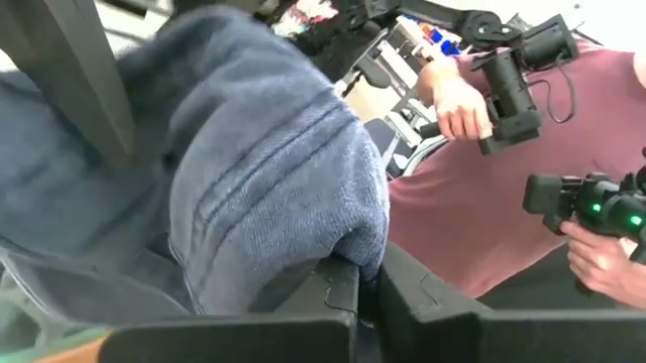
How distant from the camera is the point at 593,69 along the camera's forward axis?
2.135 ft

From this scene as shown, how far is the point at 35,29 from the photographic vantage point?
105 mm

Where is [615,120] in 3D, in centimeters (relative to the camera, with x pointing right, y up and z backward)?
(55.7, 12.4, -62.1)

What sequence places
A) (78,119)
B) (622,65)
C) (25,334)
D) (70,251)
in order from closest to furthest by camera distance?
1. (78,119)
2. (70,251)
3. (25,334)
4. (622,65)

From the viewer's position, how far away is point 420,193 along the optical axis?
2.682 feet

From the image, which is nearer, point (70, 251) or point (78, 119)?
point (78, 119)

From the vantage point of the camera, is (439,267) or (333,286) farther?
(439,267)

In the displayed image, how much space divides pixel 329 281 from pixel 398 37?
4580mm

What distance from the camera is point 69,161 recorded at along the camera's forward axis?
13.0 cm

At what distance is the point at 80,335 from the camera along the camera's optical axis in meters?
0.345

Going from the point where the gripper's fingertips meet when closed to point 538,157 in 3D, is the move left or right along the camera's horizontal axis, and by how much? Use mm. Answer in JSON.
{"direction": "right", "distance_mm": 425}

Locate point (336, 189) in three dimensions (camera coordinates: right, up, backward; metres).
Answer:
(0.003, -0.001, -0.088)

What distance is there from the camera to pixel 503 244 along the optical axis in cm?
74.5

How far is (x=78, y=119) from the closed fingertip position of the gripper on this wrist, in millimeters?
109

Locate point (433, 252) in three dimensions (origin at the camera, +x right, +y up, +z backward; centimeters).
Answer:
(27.2, -17.2, -82.2)

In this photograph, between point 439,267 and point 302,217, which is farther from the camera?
point 439,267

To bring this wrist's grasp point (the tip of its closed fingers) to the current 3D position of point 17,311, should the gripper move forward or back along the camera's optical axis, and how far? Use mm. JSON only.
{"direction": "forward", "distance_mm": 209}

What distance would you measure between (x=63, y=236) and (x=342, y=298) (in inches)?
5.31

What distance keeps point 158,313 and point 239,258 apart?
9.5 centimetres

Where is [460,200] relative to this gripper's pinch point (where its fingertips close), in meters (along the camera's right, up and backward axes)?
(0.301, -0.017, -0.641)

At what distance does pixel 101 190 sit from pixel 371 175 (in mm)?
116

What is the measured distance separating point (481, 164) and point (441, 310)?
0.734m

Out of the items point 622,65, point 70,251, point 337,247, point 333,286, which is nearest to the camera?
point 333,286

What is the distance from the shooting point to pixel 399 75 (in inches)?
159.96

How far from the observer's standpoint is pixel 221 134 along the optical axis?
0.331ft

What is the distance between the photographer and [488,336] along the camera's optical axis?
3.5cm

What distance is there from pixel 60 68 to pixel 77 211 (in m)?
0.059
